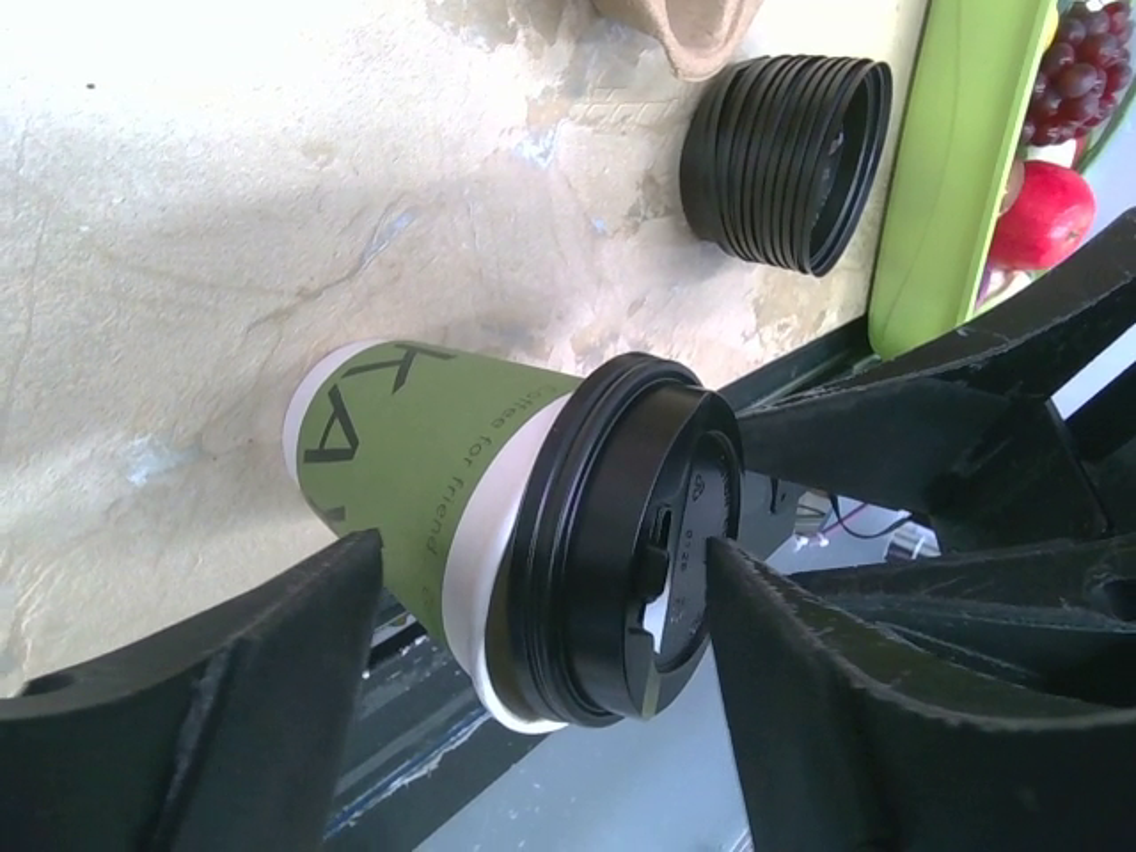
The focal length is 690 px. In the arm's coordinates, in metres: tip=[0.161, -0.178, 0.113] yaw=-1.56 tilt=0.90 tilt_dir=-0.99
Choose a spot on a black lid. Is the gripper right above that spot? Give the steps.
Black lid: pixel (636, 474)
Spot straight below the gripper: (541, 545)
Offset right in the picture ≈ 0.010 m
Offset up in the picture ≈ 0.020 m
Picture right, in the arm's axes = (cos(yaw), sin(yaw)) = (cos(-1.56), sin(-1.56)) = (0.011, -1.000)
Picture up, in the arm's axes = (-sin(yaw), cos(yaw)) = (1.000, 0.011)
Move = offset right * picture right + offset up * picture up = 0.010 * (0.011, -1.000) + 0.020 * (1.000, 0.011) = (0.020, -0.010) m
Target = tip + move = (0.161, -0.178) + (0.020, -0.010) = (0.181, -0.188) m
Distance to move = sqrt(0.020^2 + (-0.010)^2) = 0.022 m
Lined up (within 0.02 m)? 0.022 >= 0.02, so no
